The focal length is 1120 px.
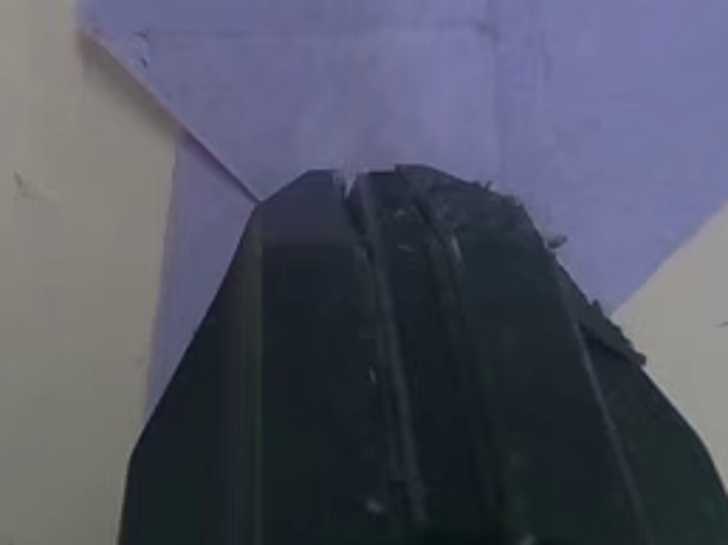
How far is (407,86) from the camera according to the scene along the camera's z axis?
102 millimetres

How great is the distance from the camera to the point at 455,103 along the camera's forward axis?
102mm

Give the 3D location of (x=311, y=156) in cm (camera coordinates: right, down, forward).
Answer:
(-0.5, -1.1, 10.0)

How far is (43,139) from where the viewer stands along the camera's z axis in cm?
10.4

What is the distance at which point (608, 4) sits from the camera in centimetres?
10.6

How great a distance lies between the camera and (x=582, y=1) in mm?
105

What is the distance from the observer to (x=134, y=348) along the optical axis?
102mm

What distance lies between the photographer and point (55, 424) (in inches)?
4.03

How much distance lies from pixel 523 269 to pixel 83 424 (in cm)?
4.9

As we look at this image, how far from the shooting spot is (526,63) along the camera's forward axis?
10.3cm

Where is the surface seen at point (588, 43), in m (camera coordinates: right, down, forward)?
(0.021, -0.022, 0.105)

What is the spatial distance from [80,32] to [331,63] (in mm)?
25

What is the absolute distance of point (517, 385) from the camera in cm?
6.4

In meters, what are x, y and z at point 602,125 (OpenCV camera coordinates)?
(0.022, -0.014, 0.104)

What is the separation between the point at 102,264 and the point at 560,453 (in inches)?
2.13

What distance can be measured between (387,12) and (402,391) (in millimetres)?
50
